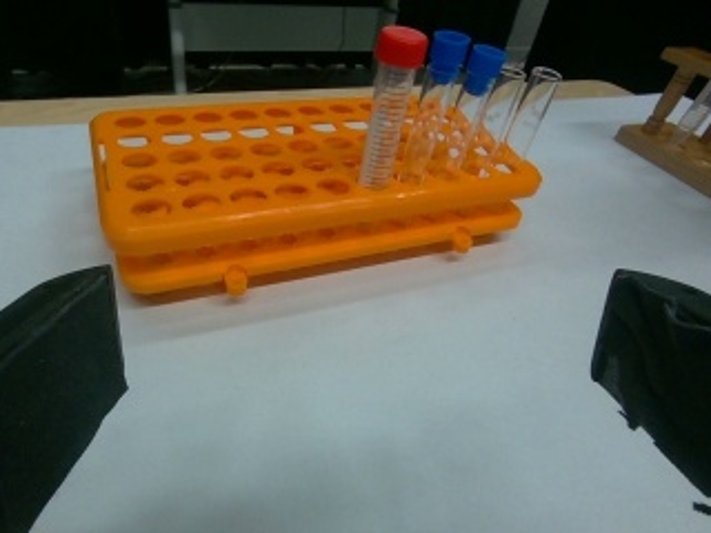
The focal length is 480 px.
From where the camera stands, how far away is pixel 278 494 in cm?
17.4

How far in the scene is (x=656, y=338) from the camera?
0.08 metres

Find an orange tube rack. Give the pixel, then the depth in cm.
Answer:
(307, 189), 24.6 cm

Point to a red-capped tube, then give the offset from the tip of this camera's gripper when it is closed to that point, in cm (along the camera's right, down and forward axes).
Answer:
[392,105], offset (1.7, -8.1, 10.9)

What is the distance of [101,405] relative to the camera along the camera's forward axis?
78mm

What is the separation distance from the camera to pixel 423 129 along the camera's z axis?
0.810 feet

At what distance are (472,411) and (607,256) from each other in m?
0.17

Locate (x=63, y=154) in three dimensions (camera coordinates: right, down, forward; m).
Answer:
(-0.204, -0.079, 0.318)

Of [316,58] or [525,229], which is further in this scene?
[316,58]

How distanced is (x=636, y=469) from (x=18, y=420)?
230 millimetres

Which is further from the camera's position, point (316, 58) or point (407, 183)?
point (316, 58)

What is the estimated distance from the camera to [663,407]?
78 millimetres

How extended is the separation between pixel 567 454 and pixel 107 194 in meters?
0.23

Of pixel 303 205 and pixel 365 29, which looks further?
pixel 365 29

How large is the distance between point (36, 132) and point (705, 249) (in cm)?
48.5

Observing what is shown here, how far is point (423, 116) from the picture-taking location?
243 millimetres

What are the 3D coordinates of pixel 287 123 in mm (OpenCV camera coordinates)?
(-43, -90, 299)

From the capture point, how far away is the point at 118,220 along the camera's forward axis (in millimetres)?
202

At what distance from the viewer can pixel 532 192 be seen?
11.64 inches
